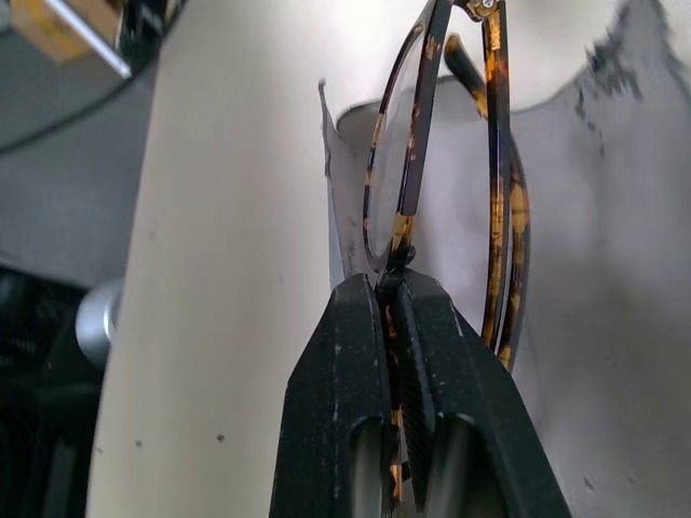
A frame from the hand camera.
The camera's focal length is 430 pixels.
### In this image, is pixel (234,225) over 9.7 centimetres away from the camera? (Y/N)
Y

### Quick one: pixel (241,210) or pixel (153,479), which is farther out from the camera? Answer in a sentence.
It would be pixel (241,210).

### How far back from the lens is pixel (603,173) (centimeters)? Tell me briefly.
Maybe 13.7 centimetres.

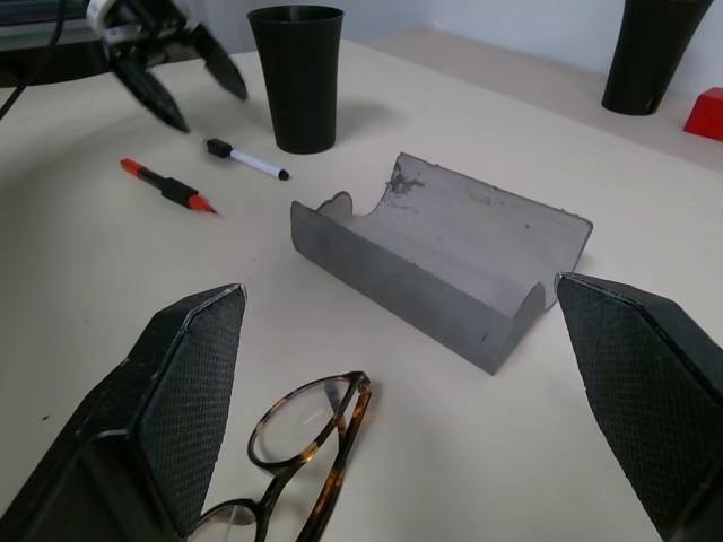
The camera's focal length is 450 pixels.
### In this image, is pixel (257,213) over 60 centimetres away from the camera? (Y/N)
N

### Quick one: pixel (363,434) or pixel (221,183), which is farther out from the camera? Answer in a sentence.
It would be pixel (221,183).

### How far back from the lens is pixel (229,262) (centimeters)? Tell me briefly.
Maybe 29.2 centimetres.

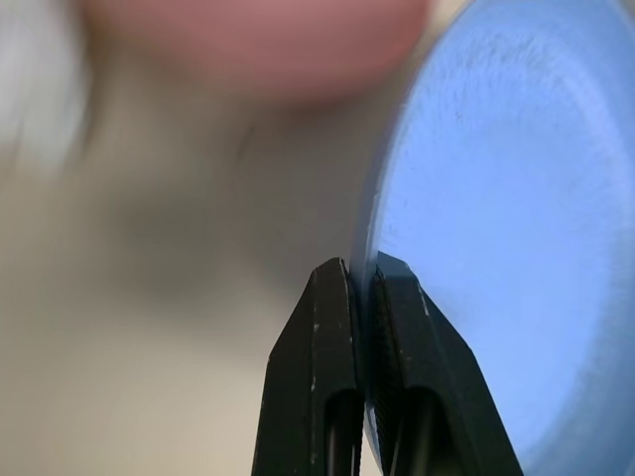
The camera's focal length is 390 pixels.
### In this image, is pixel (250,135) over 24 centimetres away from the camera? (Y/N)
N

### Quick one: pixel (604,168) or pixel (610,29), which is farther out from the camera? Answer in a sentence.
It would be pixel (604,168).

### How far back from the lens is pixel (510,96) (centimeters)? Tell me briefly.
Maybe 13.6 centimetres.

